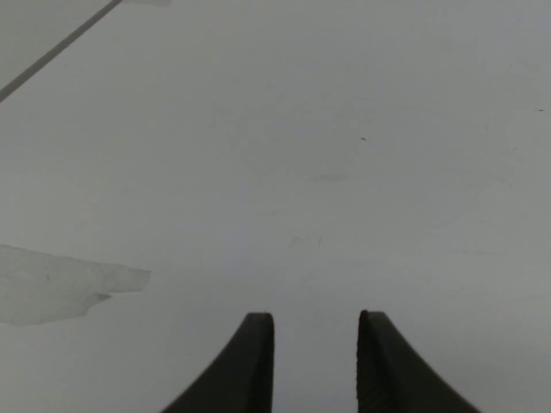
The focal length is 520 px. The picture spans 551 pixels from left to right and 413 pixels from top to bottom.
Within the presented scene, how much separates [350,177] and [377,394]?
258mm

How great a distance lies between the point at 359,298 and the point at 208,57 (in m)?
0.282

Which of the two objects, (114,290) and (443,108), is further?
(443,108)

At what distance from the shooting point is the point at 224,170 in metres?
0.349

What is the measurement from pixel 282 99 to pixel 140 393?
0.833ft

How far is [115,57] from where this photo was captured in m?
0.462

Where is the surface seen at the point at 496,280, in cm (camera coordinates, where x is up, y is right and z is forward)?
(-4.1, 12.0, 27.8)

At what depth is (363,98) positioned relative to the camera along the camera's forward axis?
412 millimetres

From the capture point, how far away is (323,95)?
1.368ft

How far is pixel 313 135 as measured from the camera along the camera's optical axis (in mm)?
378

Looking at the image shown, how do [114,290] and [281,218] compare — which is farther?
[281,218]

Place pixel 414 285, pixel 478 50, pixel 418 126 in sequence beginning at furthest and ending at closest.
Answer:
pixel 478 50 → pixel 418 126 → pixel 414 285

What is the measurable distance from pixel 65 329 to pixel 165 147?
150mm

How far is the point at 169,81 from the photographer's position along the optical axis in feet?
1.423

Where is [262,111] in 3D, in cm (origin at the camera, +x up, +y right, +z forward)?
(7.3, -1.0, 40.0)

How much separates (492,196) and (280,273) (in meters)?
0.150

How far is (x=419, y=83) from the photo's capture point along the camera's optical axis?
43.0cm

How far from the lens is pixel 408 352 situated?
0.309ft

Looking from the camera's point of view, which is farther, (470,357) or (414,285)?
(414,285)

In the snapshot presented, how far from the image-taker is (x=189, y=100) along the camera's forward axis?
41.2cm

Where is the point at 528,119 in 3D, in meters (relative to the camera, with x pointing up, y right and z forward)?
(0.067, 0.194, 0.392)

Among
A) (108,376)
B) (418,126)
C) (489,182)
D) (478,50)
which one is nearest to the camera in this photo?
(108,376)
